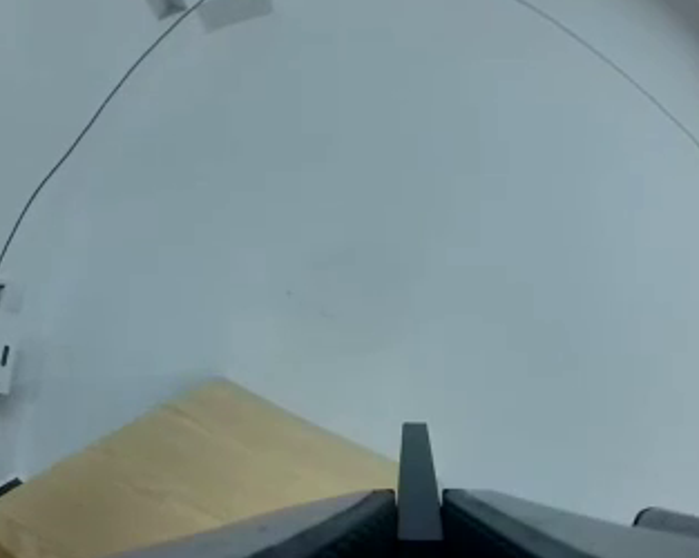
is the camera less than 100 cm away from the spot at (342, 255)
yes
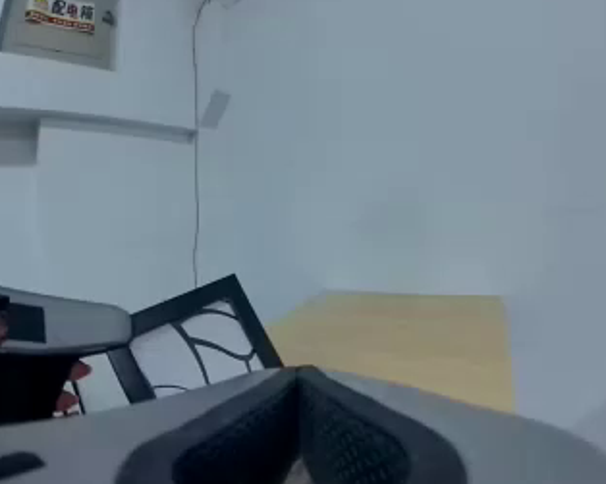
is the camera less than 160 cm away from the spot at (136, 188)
yes
